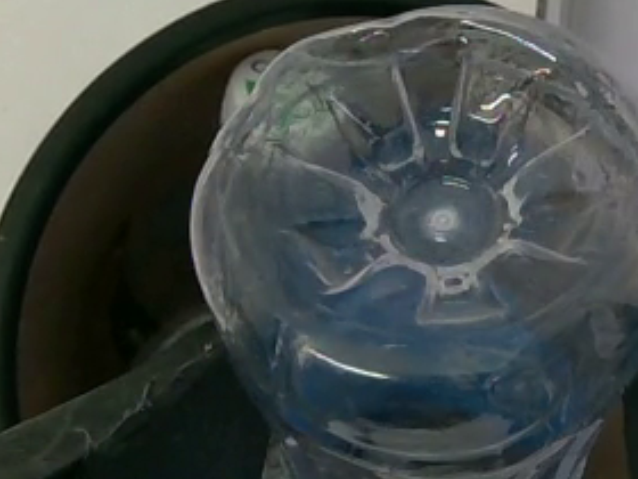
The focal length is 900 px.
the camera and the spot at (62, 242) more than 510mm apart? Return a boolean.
False
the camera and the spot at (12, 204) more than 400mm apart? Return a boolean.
False
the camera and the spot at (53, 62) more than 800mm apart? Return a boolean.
False
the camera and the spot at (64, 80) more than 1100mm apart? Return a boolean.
False
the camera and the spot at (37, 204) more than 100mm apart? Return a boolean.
True
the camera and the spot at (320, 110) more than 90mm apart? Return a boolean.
True
